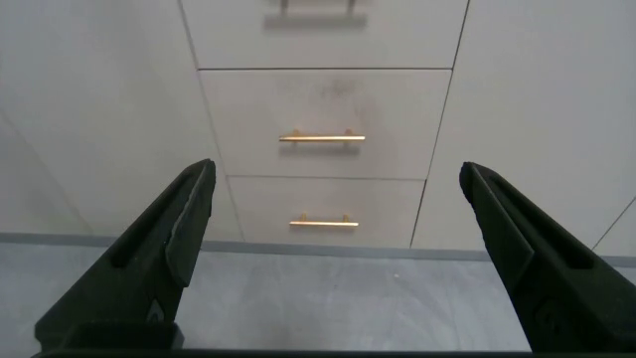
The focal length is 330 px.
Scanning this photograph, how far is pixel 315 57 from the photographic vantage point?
0.503 meters

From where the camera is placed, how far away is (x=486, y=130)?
1.879 ft

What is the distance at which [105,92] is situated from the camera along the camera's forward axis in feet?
1.864

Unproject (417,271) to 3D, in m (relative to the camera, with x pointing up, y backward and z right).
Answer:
(-0.248, -0.867, 0.271)

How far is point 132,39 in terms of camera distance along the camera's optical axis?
50.1 cm

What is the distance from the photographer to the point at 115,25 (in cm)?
48.9

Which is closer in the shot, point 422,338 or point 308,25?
point 308,25

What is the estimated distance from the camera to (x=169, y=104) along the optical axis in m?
0.572

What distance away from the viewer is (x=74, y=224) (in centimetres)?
83.6

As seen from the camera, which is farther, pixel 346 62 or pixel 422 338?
pixel 422 338

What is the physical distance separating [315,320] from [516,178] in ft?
1.772

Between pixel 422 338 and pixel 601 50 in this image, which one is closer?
pixel 601 50

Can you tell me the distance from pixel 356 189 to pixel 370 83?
0.234m

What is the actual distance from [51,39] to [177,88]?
20.4cm

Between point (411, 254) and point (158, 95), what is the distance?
719 millimetres

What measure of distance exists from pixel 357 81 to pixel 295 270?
21.49 inches

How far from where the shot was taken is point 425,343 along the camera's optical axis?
2.397ft

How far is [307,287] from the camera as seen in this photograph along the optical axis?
836mm

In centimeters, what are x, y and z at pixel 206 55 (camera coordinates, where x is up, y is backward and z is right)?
(19.6, -50.9, -17.4)

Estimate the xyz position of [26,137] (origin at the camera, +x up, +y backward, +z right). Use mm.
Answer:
(85, -656, -593)

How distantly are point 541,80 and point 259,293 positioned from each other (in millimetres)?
739
